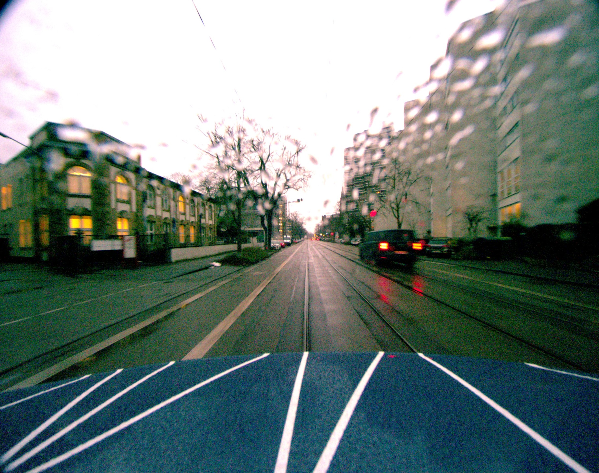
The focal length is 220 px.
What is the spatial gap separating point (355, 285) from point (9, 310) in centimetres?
951

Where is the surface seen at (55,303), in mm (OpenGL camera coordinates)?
(-6883, -1908, -6534)

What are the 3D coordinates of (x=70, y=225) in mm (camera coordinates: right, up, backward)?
(-15982, 769, -16220)

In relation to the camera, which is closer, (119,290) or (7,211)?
(119,290)

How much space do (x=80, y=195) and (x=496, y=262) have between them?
2787 cm

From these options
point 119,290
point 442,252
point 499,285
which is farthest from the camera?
point 442,252

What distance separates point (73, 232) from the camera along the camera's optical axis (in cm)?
1629

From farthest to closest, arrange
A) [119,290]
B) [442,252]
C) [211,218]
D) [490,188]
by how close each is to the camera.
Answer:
1. [211,218]
2. [490,188]
3. [442,252]
4. [119,290]

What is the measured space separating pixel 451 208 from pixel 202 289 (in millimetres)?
29158

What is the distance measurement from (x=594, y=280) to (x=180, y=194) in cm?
3182

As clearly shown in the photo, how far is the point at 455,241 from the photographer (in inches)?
902

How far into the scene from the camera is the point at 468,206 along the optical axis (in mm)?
24724

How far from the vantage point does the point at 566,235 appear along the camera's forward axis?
9170 millimetres

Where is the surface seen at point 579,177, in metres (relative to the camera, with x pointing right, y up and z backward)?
(20.66, 4.31, -15.78)

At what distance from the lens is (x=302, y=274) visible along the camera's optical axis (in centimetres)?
1027

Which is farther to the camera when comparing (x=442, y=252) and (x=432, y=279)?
(x=442, y=252)

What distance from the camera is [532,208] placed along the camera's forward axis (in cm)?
1698

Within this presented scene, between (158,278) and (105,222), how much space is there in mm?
10723

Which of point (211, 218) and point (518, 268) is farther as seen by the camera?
point (211, 218)

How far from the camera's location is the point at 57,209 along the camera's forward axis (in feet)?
51.5

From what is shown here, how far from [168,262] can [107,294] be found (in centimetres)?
749

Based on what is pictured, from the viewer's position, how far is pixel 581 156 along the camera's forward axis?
15724 mm

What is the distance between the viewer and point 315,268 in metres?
12.7
